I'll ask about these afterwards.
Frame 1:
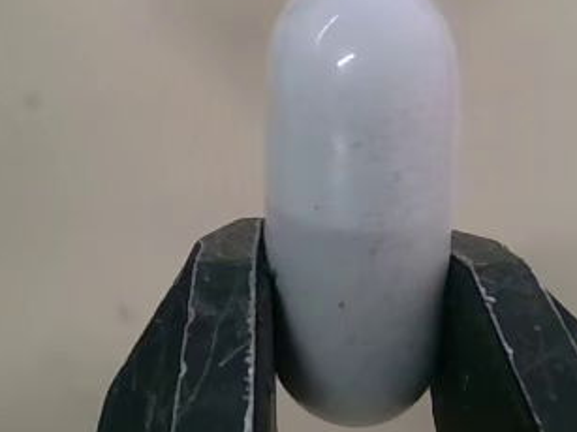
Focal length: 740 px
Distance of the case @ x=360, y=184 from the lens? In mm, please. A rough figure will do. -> 73 mm
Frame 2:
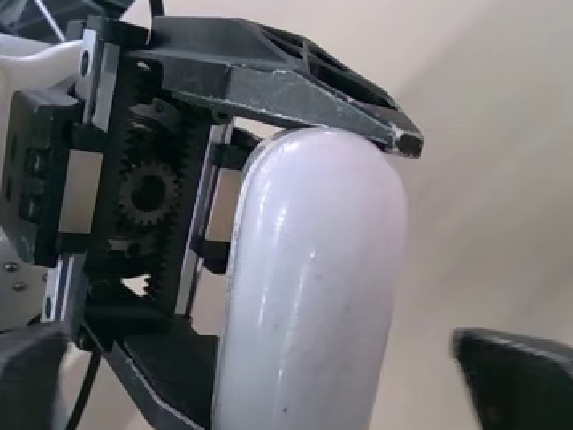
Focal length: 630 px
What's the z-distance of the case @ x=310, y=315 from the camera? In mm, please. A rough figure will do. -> 83 mm
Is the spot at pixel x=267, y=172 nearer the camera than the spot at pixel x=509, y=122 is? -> yes
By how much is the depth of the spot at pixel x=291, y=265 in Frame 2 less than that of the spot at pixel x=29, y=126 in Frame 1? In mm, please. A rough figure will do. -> 120 mm
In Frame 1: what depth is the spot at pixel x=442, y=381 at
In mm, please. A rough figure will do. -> 81 mm
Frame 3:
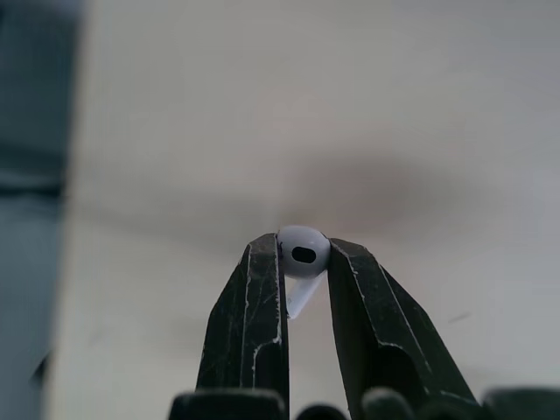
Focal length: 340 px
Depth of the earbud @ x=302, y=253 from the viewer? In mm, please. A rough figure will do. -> 93 mm
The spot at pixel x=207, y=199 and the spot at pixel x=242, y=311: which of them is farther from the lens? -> the spot at pixel x=207, y=199
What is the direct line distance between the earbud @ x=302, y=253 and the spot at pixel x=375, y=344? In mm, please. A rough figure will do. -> 37 mm
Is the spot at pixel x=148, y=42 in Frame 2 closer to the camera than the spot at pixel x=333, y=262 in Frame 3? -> no
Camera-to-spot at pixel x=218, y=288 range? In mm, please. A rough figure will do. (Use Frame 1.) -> 73 mm
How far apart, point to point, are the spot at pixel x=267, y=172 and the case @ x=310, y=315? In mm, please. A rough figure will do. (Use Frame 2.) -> 20 mm
